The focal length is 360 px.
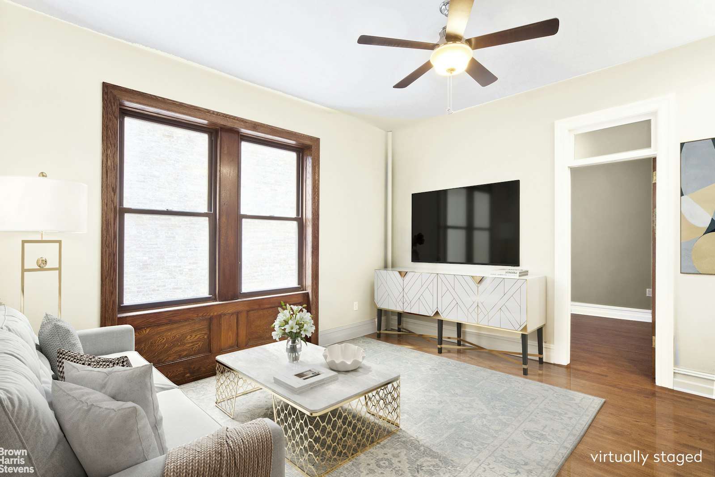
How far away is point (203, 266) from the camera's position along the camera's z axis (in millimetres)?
3350

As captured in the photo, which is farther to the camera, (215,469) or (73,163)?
(73,163)

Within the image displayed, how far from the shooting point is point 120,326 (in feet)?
8.16

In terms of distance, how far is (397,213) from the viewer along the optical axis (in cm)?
500

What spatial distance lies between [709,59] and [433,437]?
3552 mm

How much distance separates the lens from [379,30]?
258 cm

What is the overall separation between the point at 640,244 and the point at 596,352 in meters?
2.67

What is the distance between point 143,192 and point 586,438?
12.1 feet

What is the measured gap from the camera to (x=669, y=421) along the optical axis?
93.3 inches

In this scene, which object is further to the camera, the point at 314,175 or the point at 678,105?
the point at 314,175

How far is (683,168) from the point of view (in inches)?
114

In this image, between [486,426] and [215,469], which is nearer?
[215,469]

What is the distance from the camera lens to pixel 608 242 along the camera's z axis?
5.75m

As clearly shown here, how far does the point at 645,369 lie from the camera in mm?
3328

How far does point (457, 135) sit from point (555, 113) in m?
1.09

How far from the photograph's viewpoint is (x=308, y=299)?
4039 millimetres

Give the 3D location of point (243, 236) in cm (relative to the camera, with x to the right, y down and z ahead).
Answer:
(-116, -3, 363)

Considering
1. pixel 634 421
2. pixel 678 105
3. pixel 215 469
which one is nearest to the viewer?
pixel 215 469

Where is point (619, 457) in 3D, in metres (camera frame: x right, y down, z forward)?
(1.46, 1.22, 1.98)

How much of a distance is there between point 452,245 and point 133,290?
3337 mm

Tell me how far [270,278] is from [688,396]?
3751 millimetres

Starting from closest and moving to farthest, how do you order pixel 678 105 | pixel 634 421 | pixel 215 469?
pixel 215 469 → pixel 634 421 → pixel 678 105

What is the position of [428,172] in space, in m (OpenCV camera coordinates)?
(0.92, -0.86, 4.66)
